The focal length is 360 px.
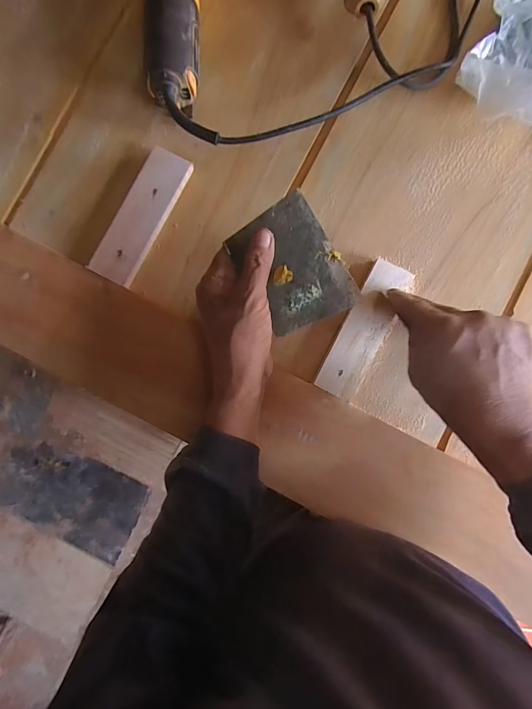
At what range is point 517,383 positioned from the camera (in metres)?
0.26

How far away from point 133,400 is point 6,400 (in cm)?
117.0

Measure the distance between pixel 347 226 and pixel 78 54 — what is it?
36.2cm

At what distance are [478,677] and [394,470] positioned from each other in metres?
0.18

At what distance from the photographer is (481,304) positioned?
389 mm

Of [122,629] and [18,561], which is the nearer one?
[122,629]

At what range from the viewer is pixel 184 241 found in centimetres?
39.5

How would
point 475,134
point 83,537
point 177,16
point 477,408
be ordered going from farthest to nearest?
point 83,537
point 475,134
point 177,16
point 477,408

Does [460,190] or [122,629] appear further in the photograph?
[460,190]

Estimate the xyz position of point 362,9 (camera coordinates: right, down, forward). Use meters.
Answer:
(0.099, -0.352, 0.370)

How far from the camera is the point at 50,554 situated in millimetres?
1251

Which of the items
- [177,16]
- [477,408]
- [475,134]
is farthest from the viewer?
[475,134]

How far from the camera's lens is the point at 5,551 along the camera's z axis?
4.281 feet

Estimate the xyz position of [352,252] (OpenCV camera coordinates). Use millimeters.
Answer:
(94, -111, 393)

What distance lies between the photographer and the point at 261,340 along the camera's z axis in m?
0.31

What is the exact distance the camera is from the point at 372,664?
0.716 ft

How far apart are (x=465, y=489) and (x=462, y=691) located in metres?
0.19

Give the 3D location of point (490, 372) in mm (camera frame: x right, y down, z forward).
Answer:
(160, 13, 257)

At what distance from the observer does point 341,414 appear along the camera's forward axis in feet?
1.23

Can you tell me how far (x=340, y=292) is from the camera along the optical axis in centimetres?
33.9

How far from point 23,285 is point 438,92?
1.621 feet

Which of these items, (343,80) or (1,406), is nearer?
(343,80)

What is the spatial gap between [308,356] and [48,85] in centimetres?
42.4
